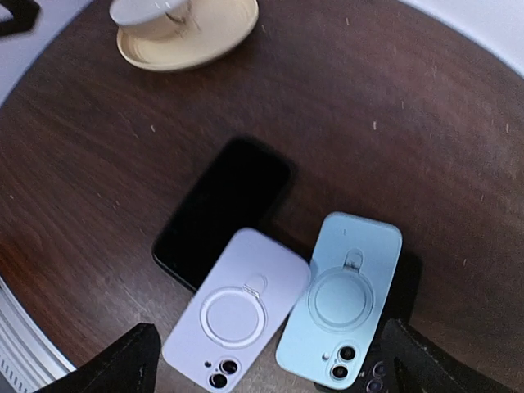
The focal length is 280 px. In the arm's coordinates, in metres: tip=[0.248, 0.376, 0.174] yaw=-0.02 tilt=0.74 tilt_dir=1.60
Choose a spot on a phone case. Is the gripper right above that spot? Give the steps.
Phone case: pixel (251, 288)
Going straight down, the gripper lands at: (277, 310)
Gap right in the image ≈ -0.021 m
Gap up in the image ≈ 0.021 m
Image right, in the arm's axes = (cos(yaw), sin(yaw)) = (cos(-0.02), sin(-0.02)) = (1.000, -0.020)
Image up, in the arm's axes = (-sin(yaw), cos(yaw)) = (0.020, 1.000)
Move = gap right · image right + gap up · image up = -0.021 · (1.000, -0.020) + 0.021 · (0.020, 1.000) = (-0.021, 0.021) m
New position = tip + move = (0.248, 0.376) + (-0.021, 0.021) = (0.227, 0.397) m
Distance to move = √((-0.021)² + 0.021²) = 0.030 m
Lined up (within 0.02 m)? 0.030 ≥ 0.02, so no
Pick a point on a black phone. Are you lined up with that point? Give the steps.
Black phone: pixel (235, 194)
Going straight down, the gripper lands at: (277, 310)
Gap right in the image ≈ -0.037 m
Gap up in the image ≈ 0.107 m
Image right, in the arm's axes = (cos(yaw), sin(yaw)) = (cos(-0.02), sin(-0.02)) = (1.000, -0.020)
Image up, in the arm's axes = (-sin(yaw), cos(yaw)) = (0.020, 1.000)
Move = gap right · image right + gap up · image up = -0.037 · (1.000, -0.020) + 0.107 · (0.020, 1.000) = (-0.035, 0.108) m
New position = tip + move = (0.248, 0.376) + (-0.035, 0.108) = (0.213, 0.484) m
Distance to move = √((-0.035)² + 0.108²) = 0.114 m
Lined up (within 0.02 m)? 0.114 ≥ 0.02, so no
